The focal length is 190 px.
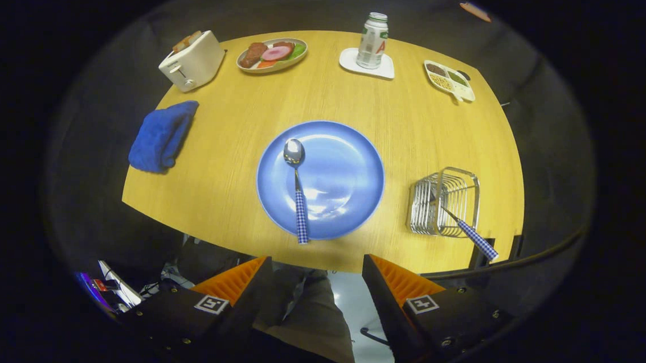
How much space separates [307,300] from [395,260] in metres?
0.386

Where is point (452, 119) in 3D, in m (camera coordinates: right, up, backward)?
(0.310, 0.174, -0.348)

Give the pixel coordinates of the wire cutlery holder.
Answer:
[445,201]

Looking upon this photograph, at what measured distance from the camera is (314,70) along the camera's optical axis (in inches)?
15.10

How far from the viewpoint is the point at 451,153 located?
325 mm

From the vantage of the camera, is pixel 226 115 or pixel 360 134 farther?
pixel 226 115

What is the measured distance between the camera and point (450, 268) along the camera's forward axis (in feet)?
0.867

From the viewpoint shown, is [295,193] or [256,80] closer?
[295,193]

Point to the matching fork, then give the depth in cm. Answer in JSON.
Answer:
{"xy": [467, 229], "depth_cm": 17.9}

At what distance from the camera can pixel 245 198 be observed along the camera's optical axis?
0.305m

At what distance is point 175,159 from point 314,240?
0.365 metres

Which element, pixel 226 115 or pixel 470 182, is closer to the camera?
pixel 470 182

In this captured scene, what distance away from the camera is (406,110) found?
35.2cm

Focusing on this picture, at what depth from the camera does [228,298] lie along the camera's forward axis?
2.84 inches

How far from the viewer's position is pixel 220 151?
32.9cm

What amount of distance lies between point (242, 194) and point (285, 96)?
0.252 metres

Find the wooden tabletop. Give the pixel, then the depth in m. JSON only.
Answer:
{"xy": [225, 163], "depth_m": 0.322}

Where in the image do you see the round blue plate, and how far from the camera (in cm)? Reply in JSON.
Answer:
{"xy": [351, 174], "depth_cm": 30.8}

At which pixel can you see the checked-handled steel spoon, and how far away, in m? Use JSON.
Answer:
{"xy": [297, 192], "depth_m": 0.292}

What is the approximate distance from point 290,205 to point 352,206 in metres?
0.099

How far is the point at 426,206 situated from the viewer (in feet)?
0.833

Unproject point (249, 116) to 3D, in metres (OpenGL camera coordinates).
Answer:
(-0.151, 0.156, -0.348)
